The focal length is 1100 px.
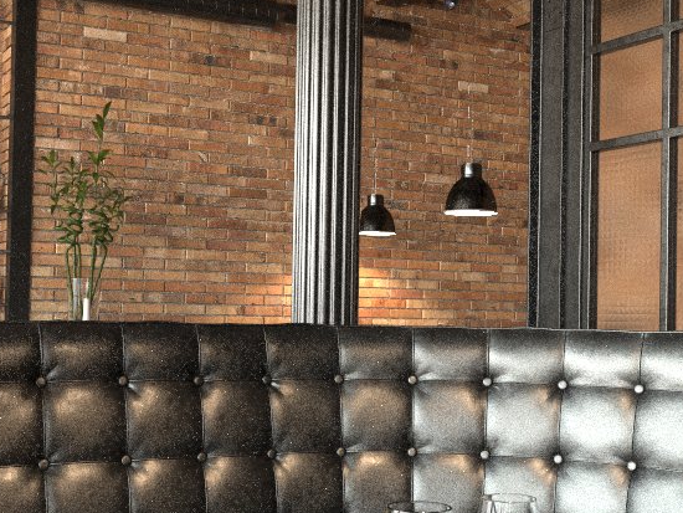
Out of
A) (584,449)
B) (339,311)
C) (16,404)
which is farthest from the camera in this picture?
(339,311)

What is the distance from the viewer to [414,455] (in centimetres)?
263

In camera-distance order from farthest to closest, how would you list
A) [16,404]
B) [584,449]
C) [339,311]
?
[339,311] → [584,449] → [16,404]

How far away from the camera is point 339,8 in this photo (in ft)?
10.6

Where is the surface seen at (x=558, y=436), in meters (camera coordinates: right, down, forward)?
(0.50, 0.42, 2.55)

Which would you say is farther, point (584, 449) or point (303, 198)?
point (303, 198)

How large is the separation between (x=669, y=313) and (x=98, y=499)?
169 centimetres

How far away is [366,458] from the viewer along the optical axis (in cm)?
261

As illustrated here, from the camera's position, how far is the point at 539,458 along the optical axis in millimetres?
2557

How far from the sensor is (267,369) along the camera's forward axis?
2601mm

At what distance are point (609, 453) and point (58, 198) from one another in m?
4.77

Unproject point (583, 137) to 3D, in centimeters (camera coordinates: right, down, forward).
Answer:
(75, -37, 345)

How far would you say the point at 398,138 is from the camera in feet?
26.5

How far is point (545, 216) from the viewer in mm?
3610

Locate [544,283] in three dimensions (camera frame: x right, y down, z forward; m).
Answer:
(0.66, 0.09, 3.60)

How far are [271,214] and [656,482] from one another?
5.34 metres

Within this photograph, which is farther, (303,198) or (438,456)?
(303,198)

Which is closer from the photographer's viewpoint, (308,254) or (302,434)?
(302,434)

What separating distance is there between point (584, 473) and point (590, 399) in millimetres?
171

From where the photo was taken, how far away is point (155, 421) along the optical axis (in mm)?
2423

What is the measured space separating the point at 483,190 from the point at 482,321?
279 centimetres

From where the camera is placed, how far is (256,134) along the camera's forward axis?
7.52 meters

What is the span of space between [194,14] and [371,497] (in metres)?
5.10
